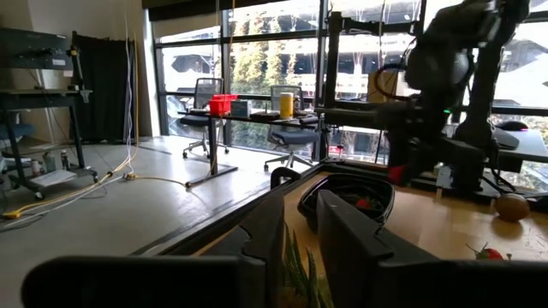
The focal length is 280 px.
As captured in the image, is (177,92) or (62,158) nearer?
(62,158)

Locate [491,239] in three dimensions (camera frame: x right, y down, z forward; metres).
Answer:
(0.380, 0.147, 0.484)

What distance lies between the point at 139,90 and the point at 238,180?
259.1 centimetres

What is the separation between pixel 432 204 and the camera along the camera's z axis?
0.62 metres

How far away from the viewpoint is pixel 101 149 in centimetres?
400.1

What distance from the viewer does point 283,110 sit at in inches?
91.77

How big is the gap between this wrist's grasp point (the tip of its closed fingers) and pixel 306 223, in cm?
42.8

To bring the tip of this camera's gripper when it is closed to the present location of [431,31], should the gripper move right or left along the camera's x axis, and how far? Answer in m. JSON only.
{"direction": "right", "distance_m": 0.227}

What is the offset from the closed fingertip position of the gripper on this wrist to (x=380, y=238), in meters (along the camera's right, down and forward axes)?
(0.015, 0.001, -0.043)

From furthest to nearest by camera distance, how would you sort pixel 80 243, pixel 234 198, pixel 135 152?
pixel 135 152 → pixel 234 198 → pixel 80 243

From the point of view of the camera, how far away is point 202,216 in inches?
85.14

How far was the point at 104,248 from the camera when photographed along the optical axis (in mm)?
1729

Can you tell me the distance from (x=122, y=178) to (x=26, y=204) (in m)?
0.81

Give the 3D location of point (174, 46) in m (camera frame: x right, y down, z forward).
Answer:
(-1.556, -1.676, 4.189)

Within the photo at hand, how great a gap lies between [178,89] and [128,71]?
739mm

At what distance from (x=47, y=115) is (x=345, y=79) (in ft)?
12.51

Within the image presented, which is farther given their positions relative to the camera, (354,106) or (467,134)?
(354,106)

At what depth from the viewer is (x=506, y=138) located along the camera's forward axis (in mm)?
1000

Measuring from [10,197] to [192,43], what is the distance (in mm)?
2820

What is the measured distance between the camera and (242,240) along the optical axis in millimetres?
65

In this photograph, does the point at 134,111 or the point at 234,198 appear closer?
the point at 234,198

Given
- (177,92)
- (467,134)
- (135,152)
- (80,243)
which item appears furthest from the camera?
(177,92)

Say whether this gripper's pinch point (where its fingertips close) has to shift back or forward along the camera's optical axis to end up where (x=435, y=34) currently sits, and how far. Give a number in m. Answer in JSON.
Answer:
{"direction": "forward", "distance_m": 0.302}

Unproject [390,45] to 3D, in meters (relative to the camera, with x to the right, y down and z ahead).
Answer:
(1.134, -1.102, 2.732)

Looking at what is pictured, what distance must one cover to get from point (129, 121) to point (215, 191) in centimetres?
234.6

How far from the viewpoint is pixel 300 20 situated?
330.0 centimetres

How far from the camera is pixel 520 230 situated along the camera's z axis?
51.5cm
